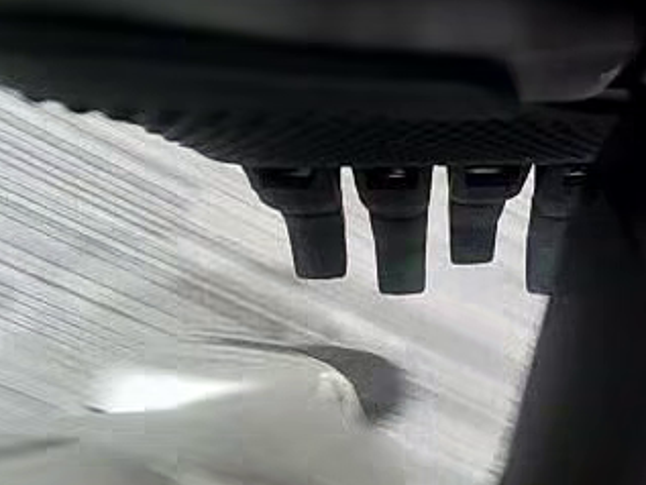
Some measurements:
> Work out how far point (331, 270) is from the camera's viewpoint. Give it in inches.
6.3
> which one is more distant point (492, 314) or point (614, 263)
point (492, 314)
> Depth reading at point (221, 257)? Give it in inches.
22.5
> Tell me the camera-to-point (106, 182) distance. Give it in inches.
22.4
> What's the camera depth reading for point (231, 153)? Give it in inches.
3.6
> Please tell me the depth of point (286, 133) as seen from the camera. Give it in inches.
3.2
